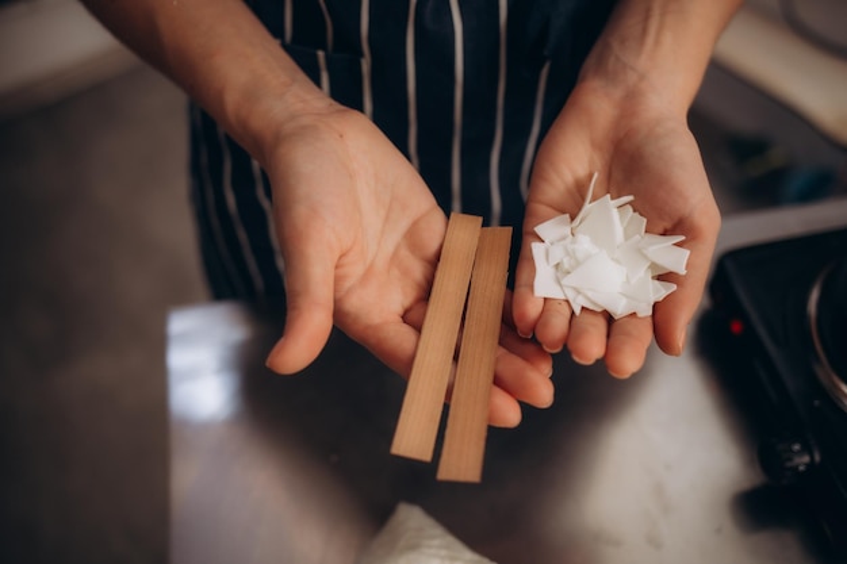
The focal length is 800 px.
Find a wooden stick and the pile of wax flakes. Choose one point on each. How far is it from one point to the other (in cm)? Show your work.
Wooden stick: at (476, 360), depth ≈ 38.8 cm
Pile of wax flakes: at (605, 259), depth ≈ 40.3 cm
Gap across the image ≈ 8.3 cm
Depth gap = 40.3 − 38.8 = 1.5 cm
Straight-line distance = √(gap across the image² + depth gap²) = √(8.3² + 1.5²) = 8.4 cm
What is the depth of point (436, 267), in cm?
42.6
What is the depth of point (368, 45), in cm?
44.4
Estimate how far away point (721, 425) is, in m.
0.423
